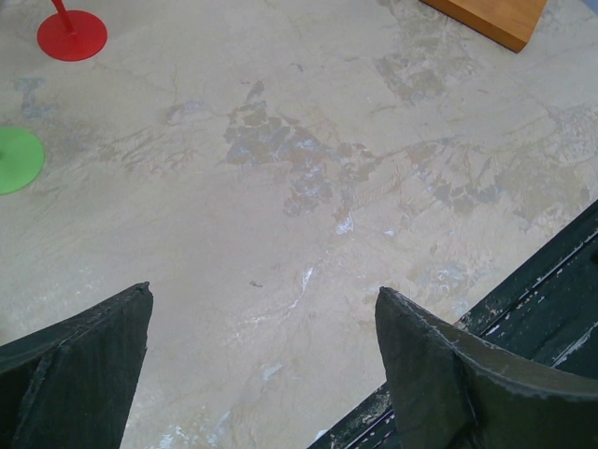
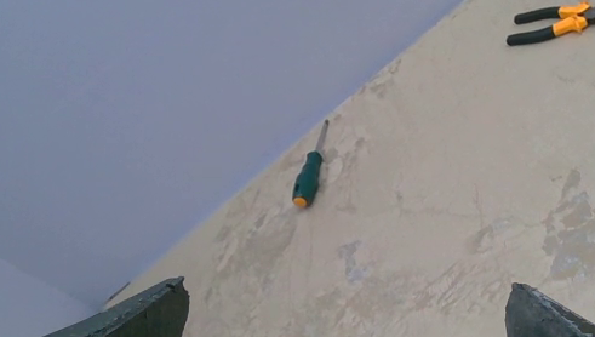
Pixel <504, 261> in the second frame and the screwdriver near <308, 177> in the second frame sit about twenty-nine centimetres from each other.
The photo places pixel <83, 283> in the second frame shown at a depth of eighty centimetres.
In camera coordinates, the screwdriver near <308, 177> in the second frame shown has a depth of sixty-seven centimetres.
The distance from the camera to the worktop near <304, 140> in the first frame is forty-five centimetres.
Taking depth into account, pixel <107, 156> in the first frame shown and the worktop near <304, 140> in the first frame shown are twenty-one centimetres apart.
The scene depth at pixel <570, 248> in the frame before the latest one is forty-six centimetres.
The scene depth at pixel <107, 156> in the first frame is forty centimetres.
